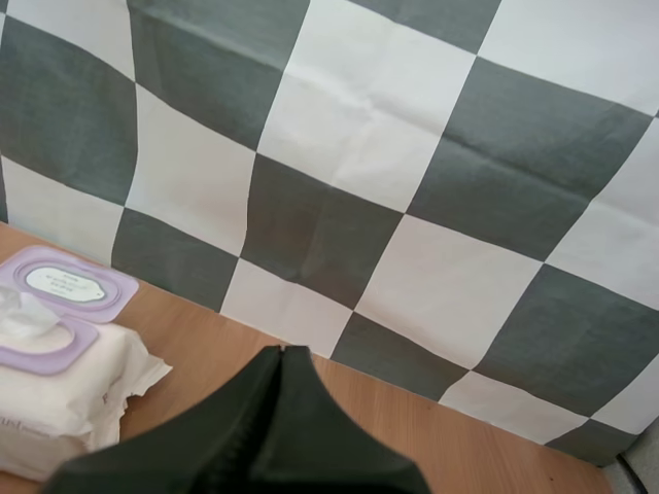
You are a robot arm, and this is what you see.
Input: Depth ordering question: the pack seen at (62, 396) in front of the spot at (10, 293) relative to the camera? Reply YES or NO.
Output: YES.
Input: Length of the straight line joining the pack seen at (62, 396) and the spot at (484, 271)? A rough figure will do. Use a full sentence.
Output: The estimated distance from the spot at (484, 271) to the pack seen at (62, 396) is 0.39 m.
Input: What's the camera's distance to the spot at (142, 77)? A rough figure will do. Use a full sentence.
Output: Measured from the camera, the spot at (142, 77) is 0.41 m away.
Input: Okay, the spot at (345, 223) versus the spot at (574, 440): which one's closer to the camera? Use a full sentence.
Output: Out of the spot at (345, 223) and the spot at (574, 440), closest to the camera is the spot at (345, 223).
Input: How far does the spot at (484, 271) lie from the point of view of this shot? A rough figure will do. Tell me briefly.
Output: The spot at (484, 271) is at a depth of 0.43 m.
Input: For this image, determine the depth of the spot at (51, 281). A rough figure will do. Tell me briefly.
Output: The spot at (51, 281) is at a depth of 0.37 m.
